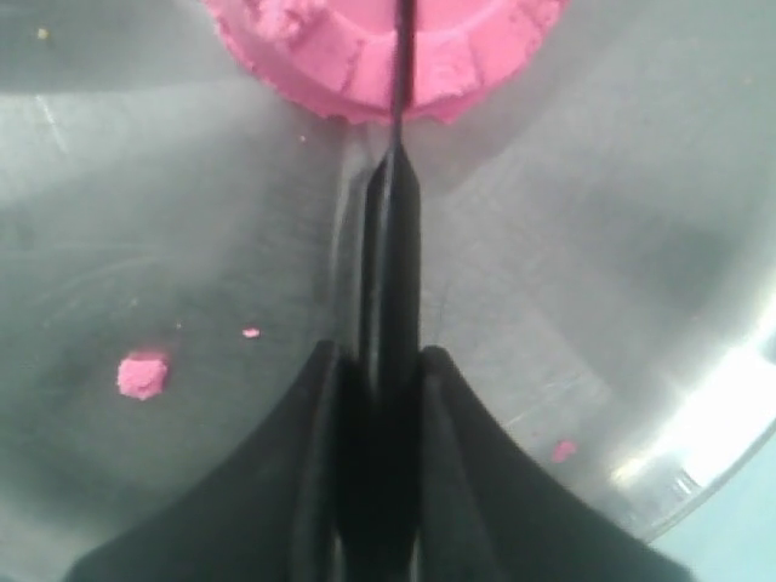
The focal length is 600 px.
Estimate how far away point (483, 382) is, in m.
0.140
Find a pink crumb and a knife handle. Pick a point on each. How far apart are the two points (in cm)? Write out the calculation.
Pink crumb: at (142, 375), depth ≈ 12.8 cm
Knife handle: at (389, 267), depth ≈ 10.8 cm
Gap across the image ≈ 5.7 cm
Depth gap = 12.8 - 10.8 = 2.0 cm
Total distance = sqrt(gap across the image^2 + depth gap^2) = sqrt(5.7^2 + 2.0^2) = 6.0 cm
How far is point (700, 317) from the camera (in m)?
0.145
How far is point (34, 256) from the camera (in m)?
0.121
